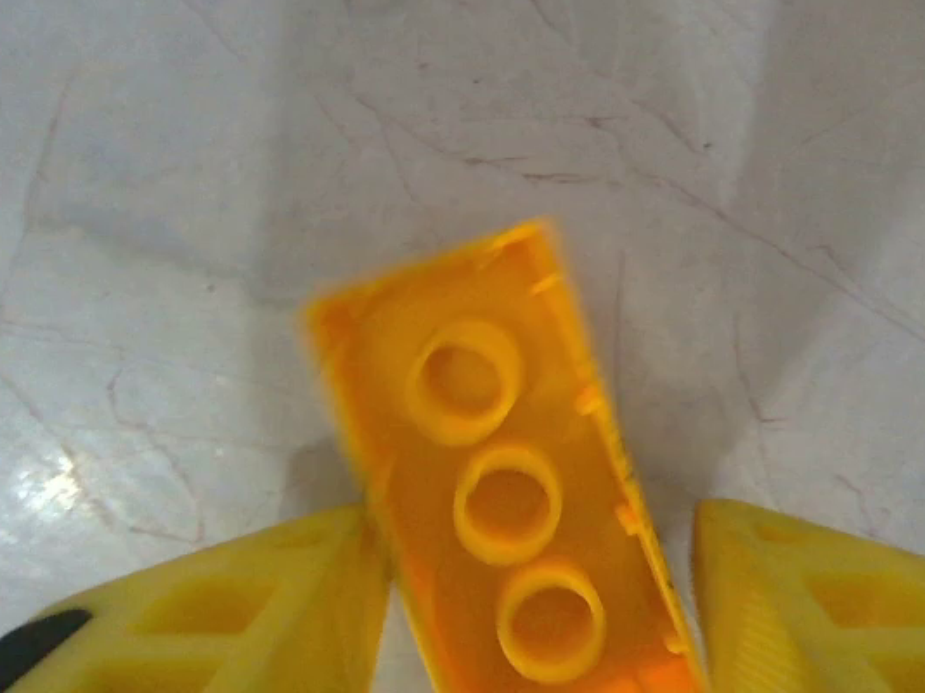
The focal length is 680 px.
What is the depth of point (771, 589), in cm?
6.6
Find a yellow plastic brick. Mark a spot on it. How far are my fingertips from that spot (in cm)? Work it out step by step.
Where the fingertips would meet: pixel (537, 536), depth ≈ 9.3 cm
Yellow plastic brick: pixel (470, 402), depth ≈ 8.1 cm
Forward = object depth - fingertip depth = 8.1 - 9.3 = -1.2 cm
Right of the fingertips ≈ -0.8 cm
Down from the fingertips ≈ -2.0 cm
Distance = sqrt(forward^2 + right^2 + down^2) = sqrt((-1.2)^2 + (-0.8)^2 + (-2.0)^2) = 2.5 cm
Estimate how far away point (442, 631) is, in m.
0.080
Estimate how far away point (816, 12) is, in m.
0.101
